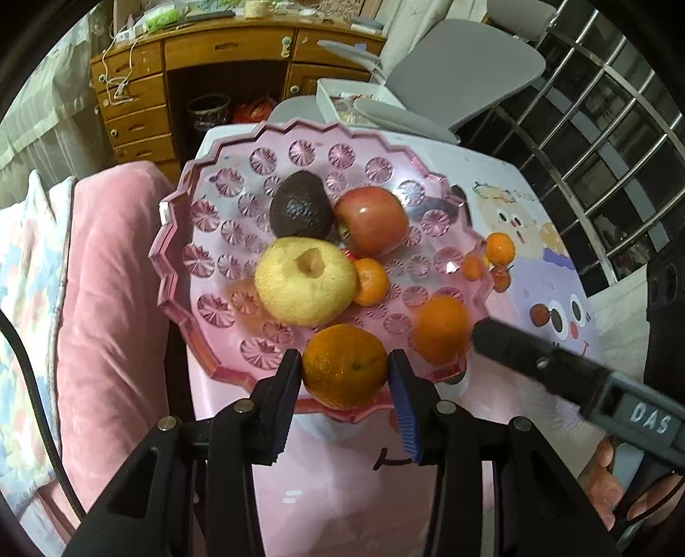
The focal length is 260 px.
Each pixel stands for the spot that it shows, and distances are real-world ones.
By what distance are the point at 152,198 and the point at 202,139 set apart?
963 mm

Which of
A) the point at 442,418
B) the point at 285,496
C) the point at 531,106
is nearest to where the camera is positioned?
the point at 442,418

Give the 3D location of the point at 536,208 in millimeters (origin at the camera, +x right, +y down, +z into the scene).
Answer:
(431, -181, 444)

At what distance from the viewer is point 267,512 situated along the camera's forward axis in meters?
0.150

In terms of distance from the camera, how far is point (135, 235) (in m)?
0.366

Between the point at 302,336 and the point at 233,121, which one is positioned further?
the point at 233,121

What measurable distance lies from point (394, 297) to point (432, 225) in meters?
0.086

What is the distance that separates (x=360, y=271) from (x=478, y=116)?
0.897 metres

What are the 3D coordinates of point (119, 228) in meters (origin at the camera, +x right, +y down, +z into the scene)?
(-0.397, -0.111, 0.337)

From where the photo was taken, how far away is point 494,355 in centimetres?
10.7

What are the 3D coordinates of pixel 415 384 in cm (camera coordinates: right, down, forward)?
(2.8, 3.5, 9.2)

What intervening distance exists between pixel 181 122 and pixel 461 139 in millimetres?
1256

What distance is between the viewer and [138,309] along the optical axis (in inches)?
14.02

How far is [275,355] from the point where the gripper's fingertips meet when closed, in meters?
0.058

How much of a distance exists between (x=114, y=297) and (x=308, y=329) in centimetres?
35.6

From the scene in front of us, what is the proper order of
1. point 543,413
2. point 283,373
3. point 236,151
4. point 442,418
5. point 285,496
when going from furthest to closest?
point 543,413 → point 236,151 → point 285,496 → point 283,373 → point 442,418

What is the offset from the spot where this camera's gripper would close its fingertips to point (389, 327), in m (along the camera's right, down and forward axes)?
(0.041, -0.004, 0.087)

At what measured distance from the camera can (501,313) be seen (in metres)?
0.287

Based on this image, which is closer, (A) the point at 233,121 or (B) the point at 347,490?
(B) the point at 347,490

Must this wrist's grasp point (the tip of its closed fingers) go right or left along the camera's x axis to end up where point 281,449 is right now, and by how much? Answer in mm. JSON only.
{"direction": "left", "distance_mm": 19}

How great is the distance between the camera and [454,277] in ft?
0.737

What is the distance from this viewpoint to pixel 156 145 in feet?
2.782

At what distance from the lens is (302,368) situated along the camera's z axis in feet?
0.376

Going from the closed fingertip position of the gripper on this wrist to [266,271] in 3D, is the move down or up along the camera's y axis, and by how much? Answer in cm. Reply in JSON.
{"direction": "up", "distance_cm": 4.8}

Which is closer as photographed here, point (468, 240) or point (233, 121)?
point (468, 240)

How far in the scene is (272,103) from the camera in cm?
105.4

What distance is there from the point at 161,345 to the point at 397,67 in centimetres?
105.9
